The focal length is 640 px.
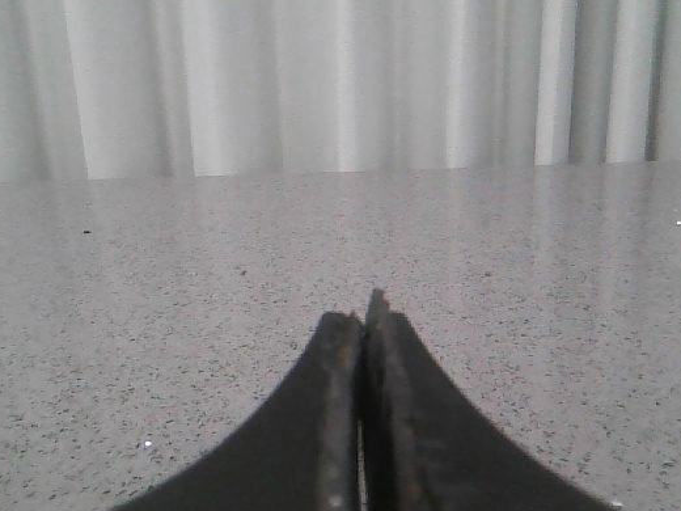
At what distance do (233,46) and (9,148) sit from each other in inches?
11.88

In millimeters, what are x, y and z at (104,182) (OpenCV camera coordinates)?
(-277, -86, 767)

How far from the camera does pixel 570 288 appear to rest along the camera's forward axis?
0.419m

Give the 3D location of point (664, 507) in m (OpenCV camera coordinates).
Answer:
(0.118, 0.091, 0.238)

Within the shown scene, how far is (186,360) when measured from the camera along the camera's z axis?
0.357 meters

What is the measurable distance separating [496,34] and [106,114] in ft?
1.525

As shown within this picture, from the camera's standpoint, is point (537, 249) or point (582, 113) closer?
point (537, 249)

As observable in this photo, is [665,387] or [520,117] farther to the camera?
[520,117]

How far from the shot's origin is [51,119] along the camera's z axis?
782 millimetres

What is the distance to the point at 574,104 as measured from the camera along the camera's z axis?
757 mm

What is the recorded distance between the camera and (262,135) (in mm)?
771

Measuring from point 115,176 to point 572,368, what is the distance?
24.54 inches

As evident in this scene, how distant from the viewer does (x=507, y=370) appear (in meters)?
0.330

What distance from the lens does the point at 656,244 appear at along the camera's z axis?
0.488 metres

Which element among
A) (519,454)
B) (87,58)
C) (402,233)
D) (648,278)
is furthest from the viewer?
(87,58)

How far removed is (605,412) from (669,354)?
69 millimetres

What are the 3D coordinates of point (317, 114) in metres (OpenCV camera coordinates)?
(-0.027, -0.168, 0.758)

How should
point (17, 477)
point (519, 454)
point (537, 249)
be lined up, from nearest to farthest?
point (519, 454) → point (17, 477) → point (537, 249)

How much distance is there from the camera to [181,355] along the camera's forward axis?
1.187 ft

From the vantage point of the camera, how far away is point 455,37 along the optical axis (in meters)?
0.712

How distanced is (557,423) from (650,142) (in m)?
0.609

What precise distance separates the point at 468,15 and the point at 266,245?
0.372 m

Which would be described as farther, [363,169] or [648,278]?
[363,169]
